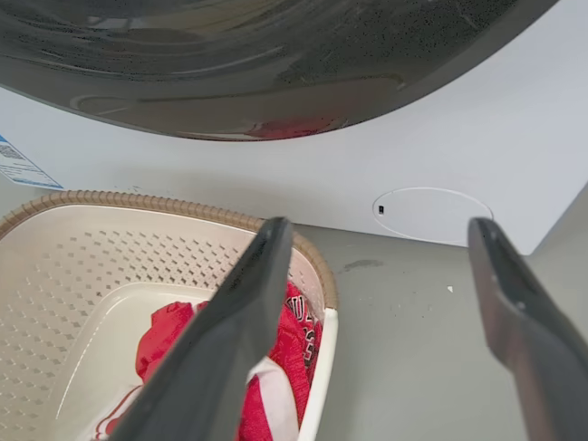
In this picture, how far from the camera is the surface at column 47, row 46? Roughly is fine.
=> It's 30 cm away.
In this picture, how far from the camera is the surface at column 282, row 82? Roughly is fine.
=> It's 26 cm away.
In this picture, how far from the camera is the surface at column 384, row 318? Roughly is fine.
=> It's 48 cm away.
